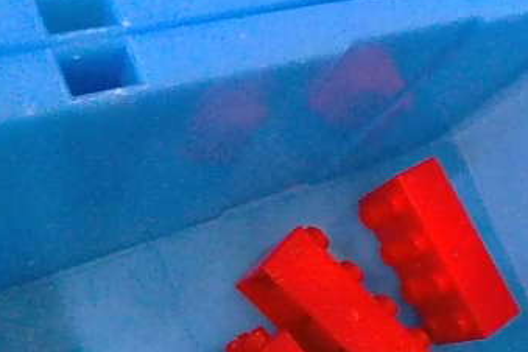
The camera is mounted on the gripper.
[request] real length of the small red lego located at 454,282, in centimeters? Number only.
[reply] 6.2
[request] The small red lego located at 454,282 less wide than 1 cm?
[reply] nope
